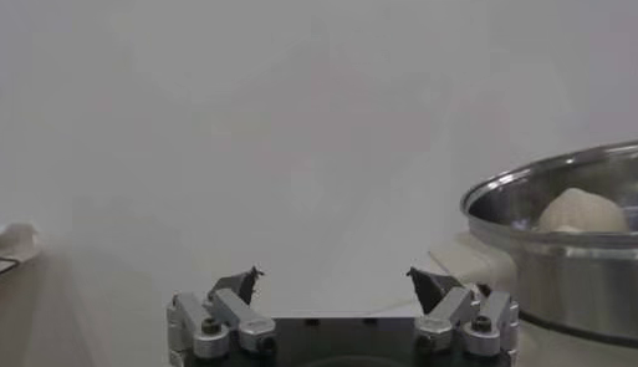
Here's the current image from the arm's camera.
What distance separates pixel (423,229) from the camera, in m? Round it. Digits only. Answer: 0.69
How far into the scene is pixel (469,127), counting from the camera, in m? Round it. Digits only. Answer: 0.67
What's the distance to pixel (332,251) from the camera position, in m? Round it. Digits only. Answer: 0.68
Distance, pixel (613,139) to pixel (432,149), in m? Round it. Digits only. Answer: 0.31
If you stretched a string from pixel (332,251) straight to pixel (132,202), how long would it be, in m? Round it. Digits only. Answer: 0.33
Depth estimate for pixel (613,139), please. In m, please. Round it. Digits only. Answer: 0.69
